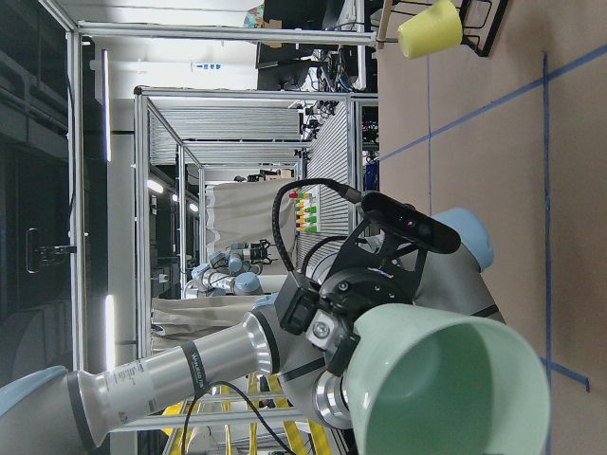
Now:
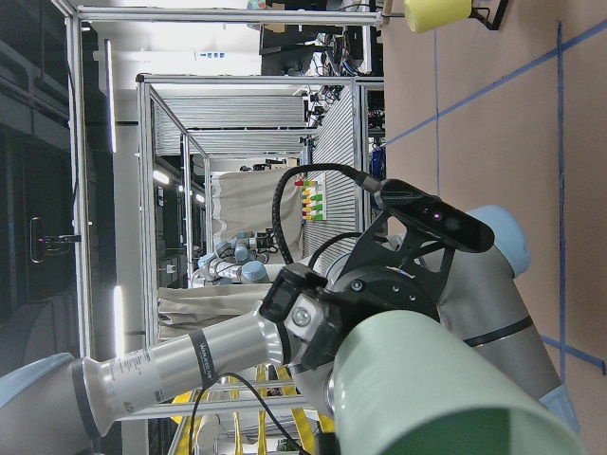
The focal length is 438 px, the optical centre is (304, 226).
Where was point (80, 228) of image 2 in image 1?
[76, 240]
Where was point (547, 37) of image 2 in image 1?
[534, 65]
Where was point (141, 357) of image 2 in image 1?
[135, 368]
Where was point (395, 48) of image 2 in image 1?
[390, 71]
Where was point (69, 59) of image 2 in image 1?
[69, 72]
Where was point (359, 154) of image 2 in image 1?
[353, 168]
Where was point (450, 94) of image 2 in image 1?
[442, 115]
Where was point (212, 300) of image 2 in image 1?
[206, 311]
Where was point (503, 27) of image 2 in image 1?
[492, 55]
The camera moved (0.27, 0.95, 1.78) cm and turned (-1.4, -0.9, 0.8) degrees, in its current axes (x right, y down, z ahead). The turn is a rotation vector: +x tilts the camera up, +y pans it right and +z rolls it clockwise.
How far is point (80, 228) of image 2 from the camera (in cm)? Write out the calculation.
Same point in image 1: (76, 240)
Lens distortion: small
Without the rotation = (76, 240) rotated by (1.4, 0.9, -0.8) degrees = (85, 232)
Disparity in x = 85 - 80 = 5 px, too small to triangulate
Depth by eye ≈ 129.9 cm
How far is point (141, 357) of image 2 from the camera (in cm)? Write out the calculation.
Same point in image 1: (135, 368)
Lens distortion: small
Without the rotation = (135, 368) rotated by (1.4, 0.9, -0.8) degrees = (146, 358)
Disparity in x = 146 - 141 = 5 px, too small to triangulate
Depth by eye ≈ 48.8 cm
